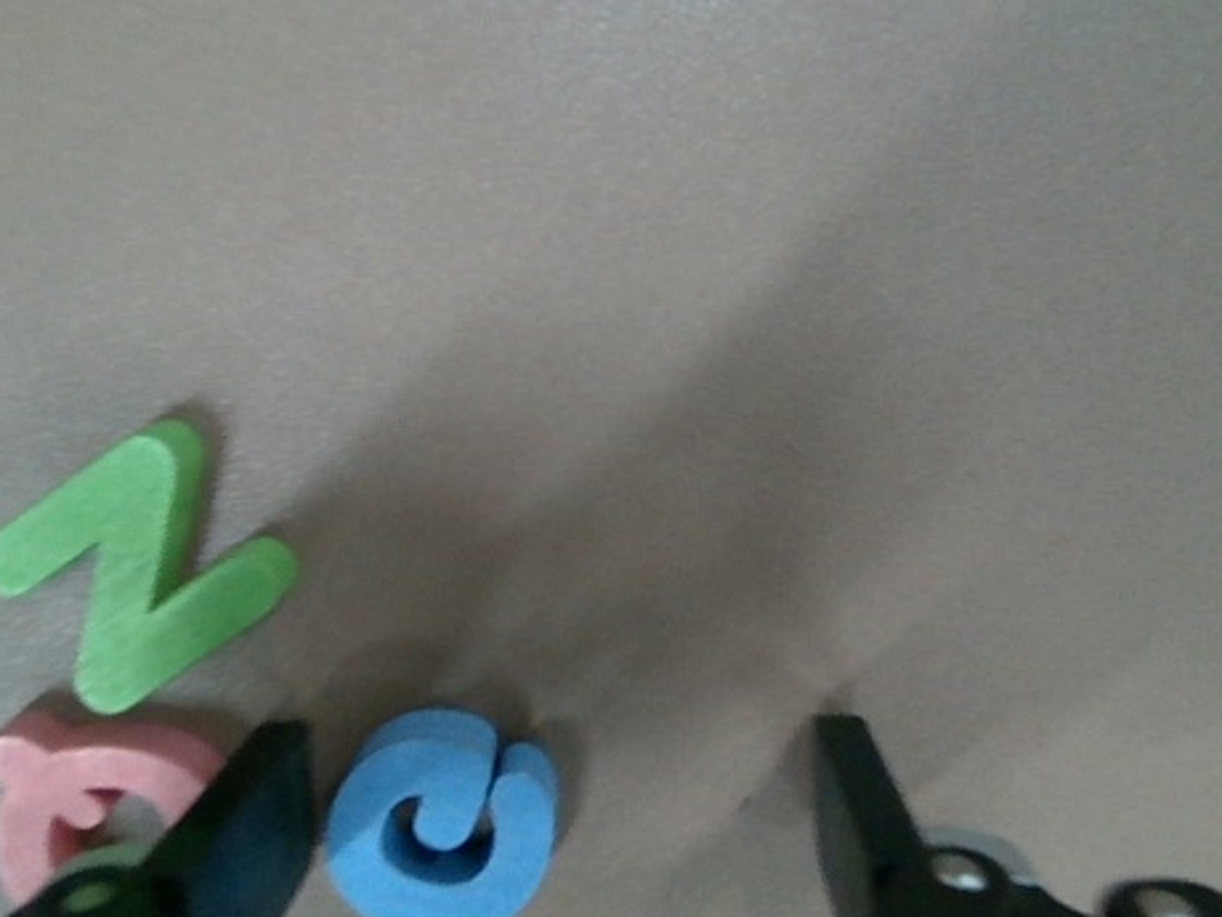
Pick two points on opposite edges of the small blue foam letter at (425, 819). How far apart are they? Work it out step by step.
Physical size ≈ 3.0 cm
Edge pixels: (345, 779), (540, 877)
Apparent size = √((540 − 345)² + (877 − 779)²) = 218 px
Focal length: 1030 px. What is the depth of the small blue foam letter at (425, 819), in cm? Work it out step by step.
Depth = focal length × physical size / apparent size = 1030 × 3.0 / 218 = 14.2 cm
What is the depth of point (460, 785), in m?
0.138
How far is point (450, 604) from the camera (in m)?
0.142
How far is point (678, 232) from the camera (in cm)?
13.4
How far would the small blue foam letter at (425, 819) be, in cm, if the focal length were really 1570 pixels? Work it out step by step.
Depth = focal length × physical size / apparent size = 1570 × 3.0 / 218 = 21.6 cm
